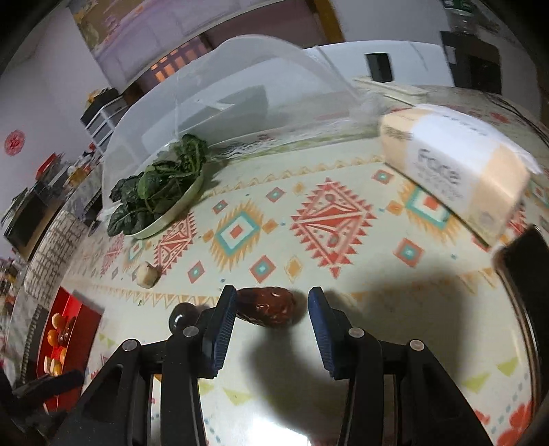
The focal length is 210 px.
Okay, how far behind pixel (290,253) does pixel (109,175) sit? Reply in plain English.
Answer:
25.3 cm.
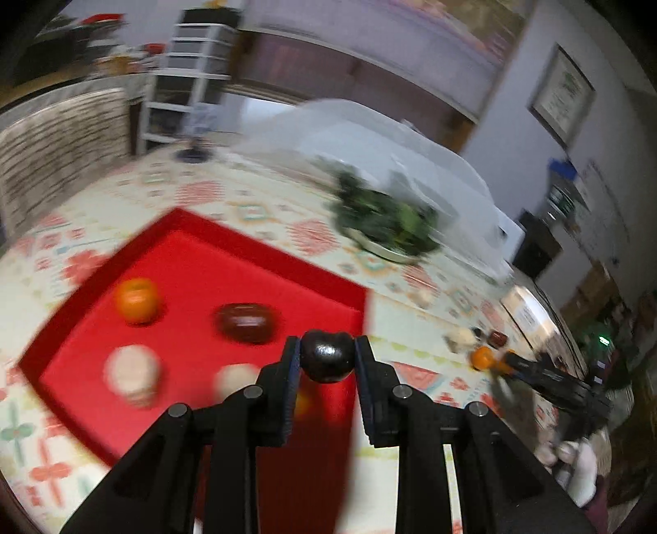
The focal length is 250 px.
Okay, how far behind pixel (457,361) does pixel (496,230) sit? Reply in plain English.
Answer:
21.0 cm.
